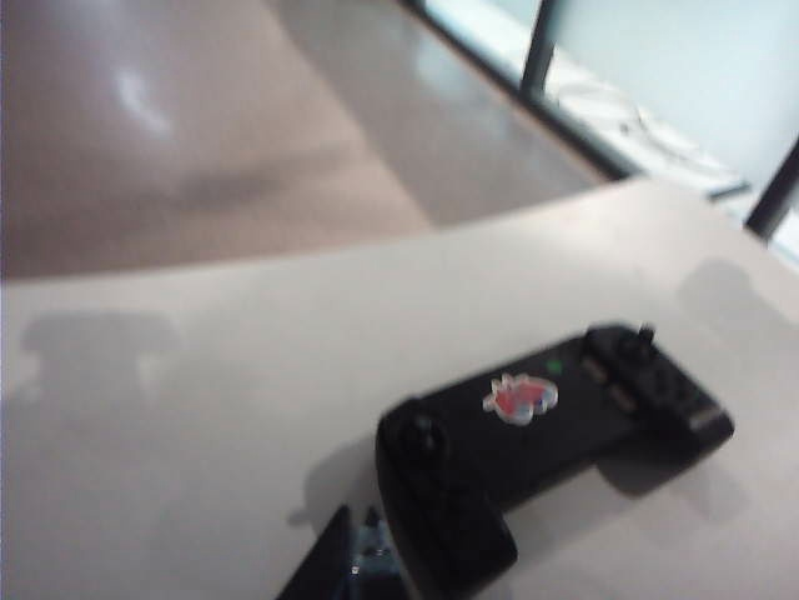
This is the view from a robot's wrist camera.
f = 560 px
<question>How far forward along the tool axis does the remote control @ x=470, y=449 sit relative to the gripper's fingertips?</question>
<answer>About 178mm.</answer>
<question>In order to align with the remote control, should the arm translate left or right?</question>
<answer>Hmm, right.</answer>
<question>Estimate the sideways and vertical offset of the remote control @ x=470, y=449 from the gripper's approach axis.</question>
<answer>You'd move 42mm to the right and 151mm down.</answer>
